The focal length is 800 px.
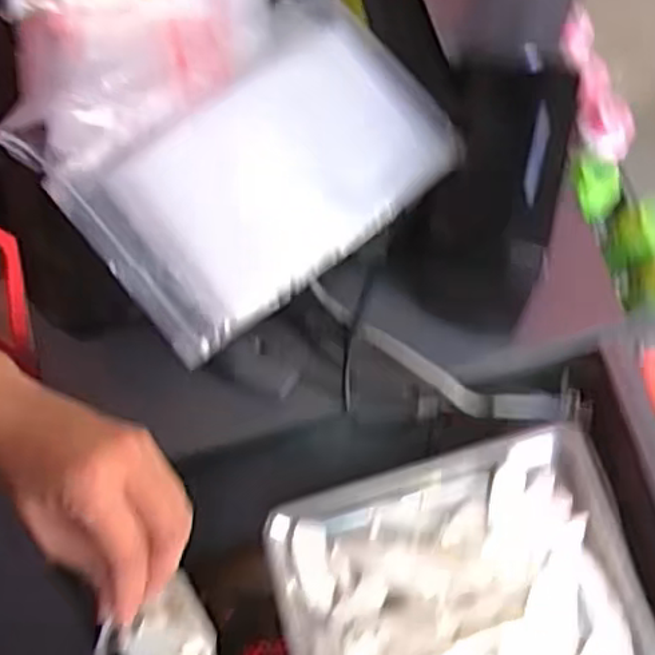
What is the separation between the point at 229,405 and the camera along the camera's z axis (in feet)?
2.21

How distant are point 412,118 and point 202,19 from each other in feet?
0.55

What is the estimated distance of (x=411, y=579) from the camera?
598mm

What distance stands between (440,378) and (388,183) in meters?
0.17

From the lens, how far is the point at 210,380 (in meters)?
0.67

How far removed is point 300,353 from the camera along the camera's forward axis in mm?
649

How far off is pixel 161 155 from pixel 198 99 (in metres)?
0.05

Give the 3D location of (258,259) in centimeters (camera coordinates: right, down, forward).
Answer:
(-4.6, -4.5, 54.4)

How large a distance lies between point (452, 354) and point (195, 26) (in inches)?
12.47

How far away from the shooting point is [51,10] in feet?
1.90

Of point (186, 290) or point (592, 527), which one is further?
point (592, 527)

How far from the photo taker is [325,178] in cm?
55.6

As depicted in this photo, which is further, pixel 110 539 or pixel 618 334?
pixel 618 334

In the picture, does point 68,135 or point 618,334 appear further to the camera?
point 618,334

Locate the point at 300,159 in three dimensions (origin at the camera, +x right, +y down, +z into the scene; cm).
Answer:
(-1.9, -11.6, 56.1)

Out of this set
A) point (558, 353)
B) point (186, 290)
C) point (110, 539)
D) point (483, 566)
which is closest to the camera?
point (110, 539)

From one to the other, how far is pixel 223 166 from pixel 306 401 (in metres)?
0.21

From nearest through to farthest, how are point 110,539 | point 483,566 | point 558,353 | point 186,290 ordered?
point 110,539, point 186,290, point 483,566, point 558,353

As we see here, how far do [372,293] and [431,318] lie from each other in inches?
2.07

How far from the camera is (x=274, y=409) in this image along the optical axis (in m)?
0.67

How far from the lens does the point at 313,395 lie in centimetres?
66.0

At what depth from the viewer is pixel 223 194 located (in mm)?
552

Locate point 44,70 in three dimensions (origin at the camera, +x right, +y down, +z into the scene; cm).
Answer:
(-19.9, -18.1, 57.7)
